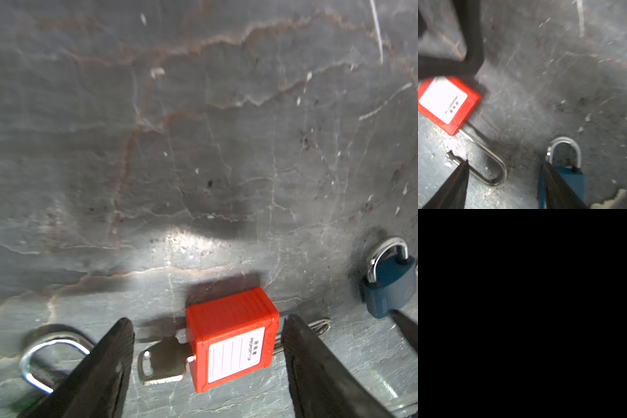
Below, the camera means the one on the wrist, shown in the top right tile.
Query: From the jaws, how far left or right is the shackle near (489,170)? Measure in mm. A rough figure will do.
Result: 14 to the left
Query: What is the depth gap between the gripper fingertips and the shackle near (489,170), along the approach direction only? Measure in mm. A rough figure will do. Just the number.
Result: 17
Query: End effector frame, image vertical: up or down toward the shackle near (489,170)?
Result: down
